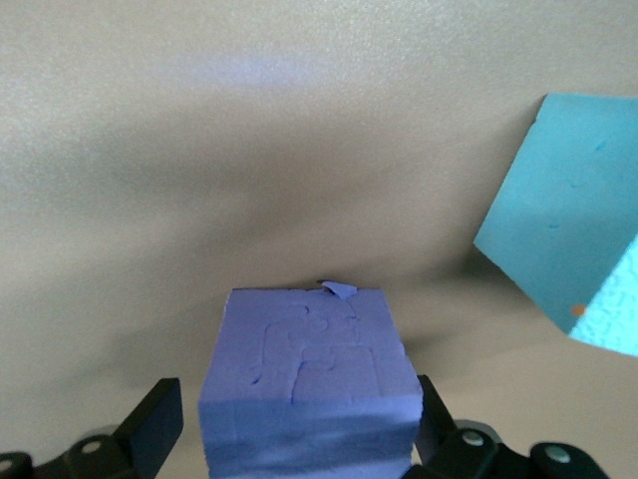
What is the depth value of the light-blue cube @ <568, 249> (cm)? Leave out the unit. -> 9.7
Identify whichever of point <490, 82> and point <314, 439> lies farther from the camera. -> point <490, 82>
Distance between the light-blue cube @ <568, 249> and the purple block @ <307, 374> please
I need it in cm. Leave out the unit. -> 7.6
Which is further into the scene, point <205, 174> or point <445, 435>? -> point <205, 174>
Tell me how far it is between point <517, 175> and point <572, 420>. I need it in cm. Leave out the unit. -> 13.6
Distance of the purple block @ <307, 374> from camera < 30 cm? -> Yes
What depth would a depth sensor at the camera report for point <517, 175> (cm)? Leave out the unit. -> 12.7
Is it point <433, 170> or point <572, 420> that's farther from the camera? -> point <572, 420>
